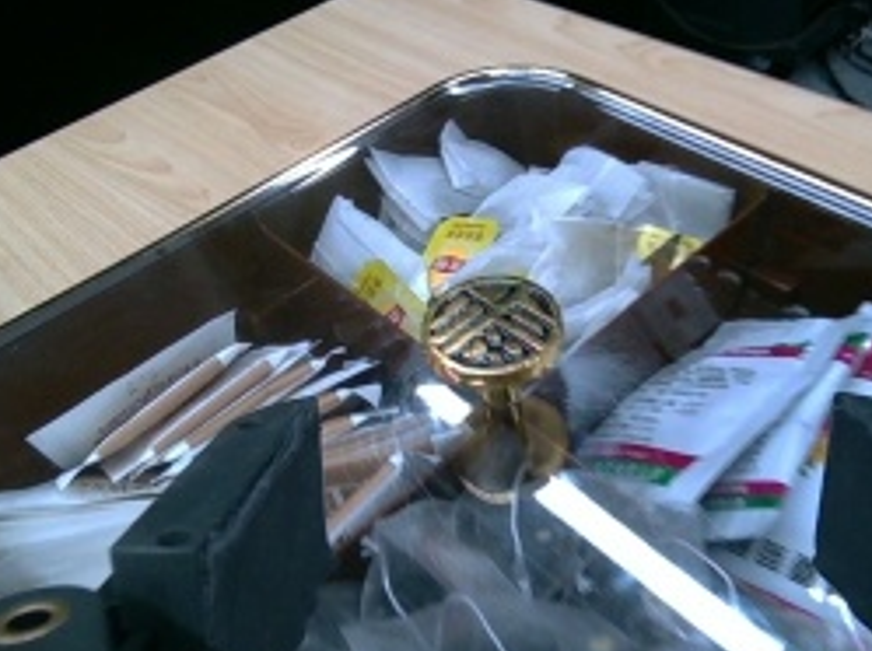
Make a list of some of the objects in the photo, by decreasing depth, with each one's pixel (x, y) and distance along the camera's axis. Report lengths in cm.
1. white tea bag: [684, 204]; 26.4 cm
2. white paper packet: [68, 439]; 21.9 cm
3. clear plastic packet: [681, 428]; 20.5 cm
4. clear plastic packet: [418, 561]; 17.0 cm
5. clear plastic packet: [677, 533]; 16.7 cm

